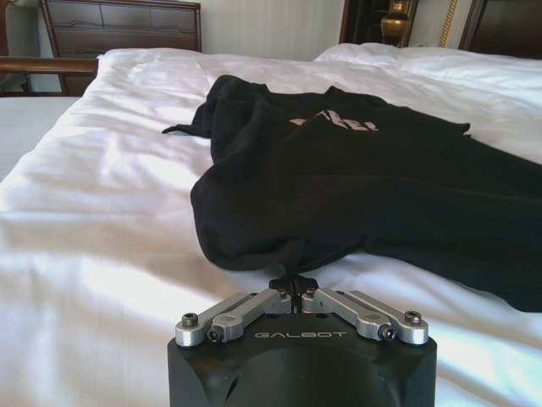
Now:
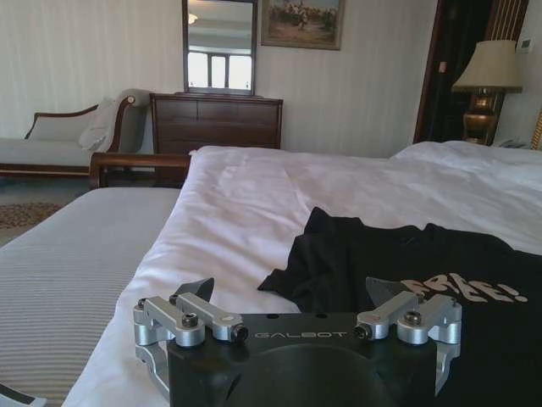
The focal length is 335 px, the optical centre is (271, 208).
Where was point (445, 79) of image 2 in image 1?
out of view
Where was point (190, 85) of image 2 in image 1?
out of view
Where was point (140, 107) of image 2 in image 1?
[27, 8]
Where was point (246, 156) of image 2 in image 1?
[159, 56]
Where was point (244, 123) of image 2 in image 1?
[159, 31]
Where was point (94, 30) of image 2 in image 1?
out of view
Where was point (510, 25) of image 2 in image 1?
out of view
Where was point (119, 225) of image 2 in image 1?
[23, 129]
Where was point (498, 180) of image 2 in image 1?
[399, 71]
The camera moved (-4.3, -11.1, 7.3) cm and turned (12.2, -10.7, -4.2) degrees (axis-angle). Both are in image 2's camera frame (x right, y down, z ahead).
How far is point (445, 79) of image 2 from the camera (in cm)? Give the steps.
In image 1: out of view, so can't triangulate
Depth by eye ~ 333.6 cm
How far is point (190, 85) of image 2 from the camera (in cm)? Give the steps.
In image 1: out of view, so can't triangulate
Depth by eye ~ 326.3 cm
